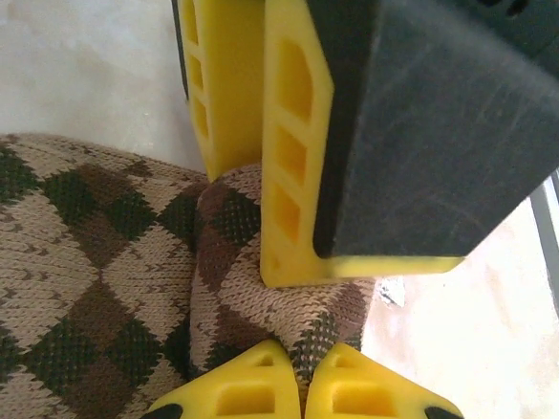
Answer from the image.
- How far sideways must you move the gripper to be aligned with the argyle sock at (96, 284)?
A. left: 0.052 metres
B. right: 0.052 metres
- A
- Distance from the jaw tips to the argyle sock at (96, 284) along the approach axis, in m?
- 0.009 metres
